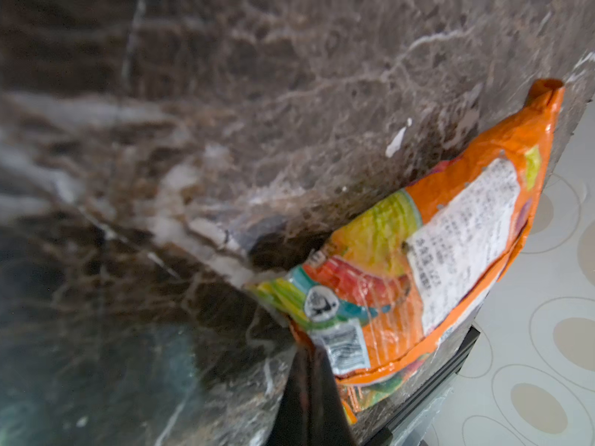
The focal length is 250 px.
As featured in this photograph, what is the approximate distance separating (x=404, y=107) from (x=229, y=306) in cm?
8.4

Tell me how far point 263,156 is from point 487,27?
0.329 ft

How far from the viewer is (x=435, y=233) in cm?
8.0

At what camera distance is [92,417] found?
0.068m

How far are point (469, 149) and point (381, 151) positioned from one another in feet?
0.112

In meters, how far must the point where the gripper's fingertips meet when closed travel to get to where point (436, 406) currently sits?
0.405

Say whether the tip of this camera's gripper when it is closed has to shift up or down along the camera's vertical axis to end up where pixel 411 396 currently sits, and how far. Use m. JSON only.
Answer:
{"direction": "down", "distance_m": 0.132}

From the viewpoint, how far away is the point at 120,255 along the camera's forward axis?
0.056 meters

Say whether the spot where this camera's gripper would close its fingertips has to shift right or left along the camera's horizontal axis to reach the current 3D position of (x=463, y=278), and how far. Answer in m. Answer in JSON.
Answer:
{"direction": "right", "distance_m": 0.057}

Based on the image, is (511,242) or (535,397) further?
(535,397)

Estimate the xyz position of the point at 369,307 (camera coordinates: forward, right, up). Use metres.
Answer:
(0.078, 0.023, -0.025)

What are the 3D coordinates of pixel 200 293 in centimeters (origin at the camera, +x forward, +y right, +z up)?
(7.0, -2.6, -1.8)

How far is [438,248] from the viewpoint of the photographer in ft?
0.264

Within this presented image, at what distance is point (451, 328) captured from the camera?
0.120 m

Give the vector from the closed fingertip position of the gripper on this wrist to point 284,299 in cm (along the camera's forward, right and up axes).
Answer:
(-1.4, -0.8, 2.7)

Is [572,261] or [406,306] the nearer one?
[406,306]

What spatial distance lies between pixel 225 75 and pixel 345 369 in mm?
89

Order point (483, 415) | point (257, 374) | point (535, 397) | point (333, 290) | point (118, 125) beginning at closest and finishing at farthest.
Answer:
1. point (118, 125)
2. point (333, 290)
3. point (257, 374)
4. point (535, 397)
5. point (483, 415)

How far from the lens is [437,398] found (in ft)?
1.134

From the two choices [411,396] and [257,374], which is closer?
[257,374]

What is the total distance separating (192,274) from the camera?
0.067 metres

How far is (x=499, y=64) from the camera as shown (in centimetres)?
10.4

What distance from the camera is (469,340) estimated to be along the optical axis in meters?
0.352

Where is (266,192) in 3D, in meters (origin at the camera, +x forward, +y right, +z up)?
(0.068, -0.008, 0.008)

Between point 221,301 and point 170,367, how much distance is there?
2.3cm

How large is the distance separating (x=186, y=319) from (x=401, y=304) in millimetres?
65

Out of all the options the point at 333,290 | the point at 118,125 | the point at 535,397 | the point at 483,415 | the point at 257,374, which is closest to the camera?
the point at 118,125
